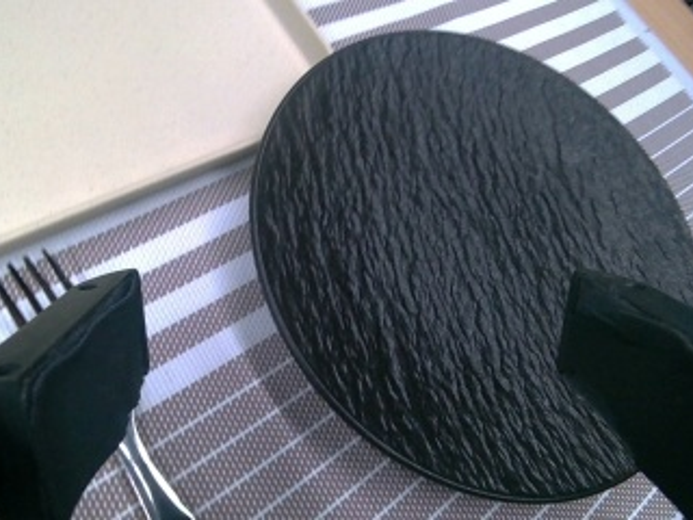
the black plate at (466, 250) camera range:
21 cm
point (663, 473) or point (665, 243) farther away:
Point (665, 243)
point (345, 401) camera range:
16 cm
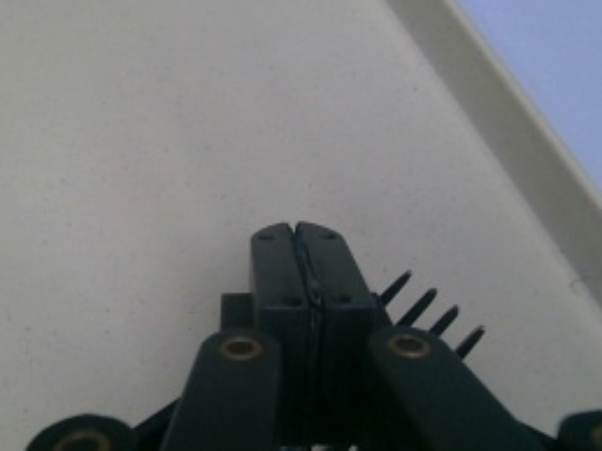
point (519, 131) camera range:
13 cm
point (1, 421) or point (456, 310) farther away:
Point (456, 310)
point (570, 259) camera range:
13 cm
